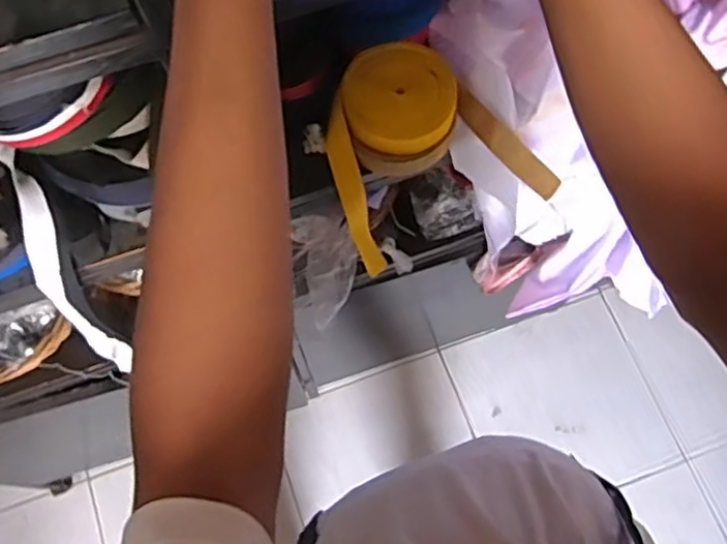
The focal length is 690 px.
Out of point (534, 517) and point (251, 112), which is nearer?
point (251, 112)

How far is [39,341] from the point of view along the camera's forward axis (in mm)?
772

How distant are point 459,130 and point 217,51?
0.417 m

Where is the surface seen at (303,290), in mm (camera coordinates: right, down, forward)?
(-64, 19, 729)

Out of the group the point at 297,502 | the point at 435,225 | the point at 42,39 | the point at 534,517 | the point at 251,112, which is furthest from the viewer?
the point at 297,502

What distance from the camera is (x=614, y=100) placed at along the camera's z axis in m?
0.328

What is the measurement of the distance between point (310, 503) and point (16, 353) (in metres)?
0.821

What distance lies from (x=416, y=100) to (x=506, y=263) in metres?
0.481

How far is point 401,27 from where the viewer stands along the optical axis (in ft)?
2.116

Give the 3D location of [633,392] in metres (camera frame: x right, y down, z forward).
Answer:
(0.564, 0.252, 1.436)

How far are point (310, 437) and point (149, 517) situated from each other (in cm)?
121.7

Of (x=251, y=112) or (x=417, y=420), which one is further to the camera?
(x=417, y=420)

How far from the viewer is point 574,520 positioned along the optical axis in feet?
1.623

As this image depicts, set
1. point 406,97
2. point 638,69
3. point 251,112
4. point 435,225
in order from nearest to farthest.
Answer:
point 251,112
point 638,69
point 406,97
point 435,225

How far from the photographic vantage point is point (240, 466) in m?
0.282

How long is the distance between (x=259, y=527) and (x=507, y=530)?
0.834 feet

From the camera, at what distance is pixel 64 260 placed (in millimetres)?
586

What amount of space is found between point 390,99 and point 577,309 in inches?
40.21

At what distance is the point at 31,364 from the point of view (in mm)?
767

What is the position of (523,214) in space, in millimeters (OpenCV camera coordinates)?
(193, -69, 829)

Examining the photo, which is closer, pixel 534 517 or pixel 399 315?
pixel 534 517

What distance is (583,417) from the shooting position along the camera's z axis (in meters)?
1.464

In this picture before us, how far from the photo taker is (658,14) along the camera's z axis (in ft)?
1.014
